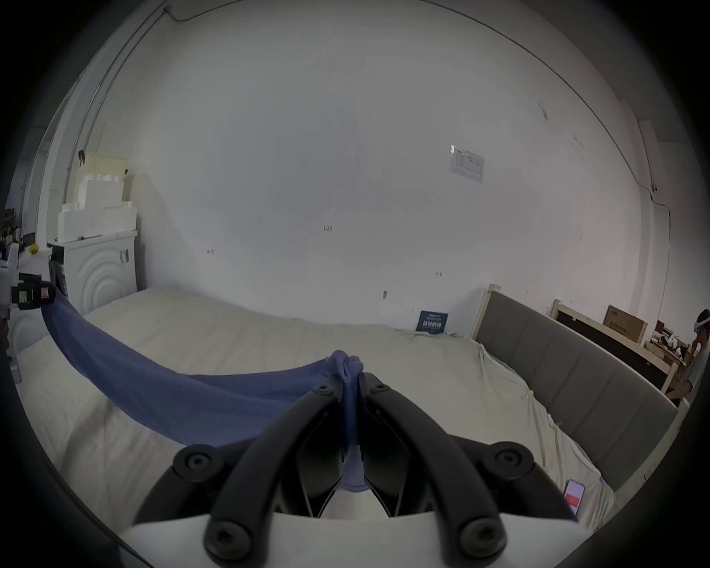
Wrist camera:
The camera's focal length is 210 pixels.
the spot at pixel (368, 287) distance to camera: 107cm.
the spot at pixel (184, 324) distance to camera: 69cm.
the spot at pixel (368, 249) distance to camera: 102cm.
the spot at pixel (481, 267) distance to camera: 107cm.
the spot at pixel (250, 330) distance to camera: 80cm.
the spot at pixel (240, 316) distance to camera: 91cm.
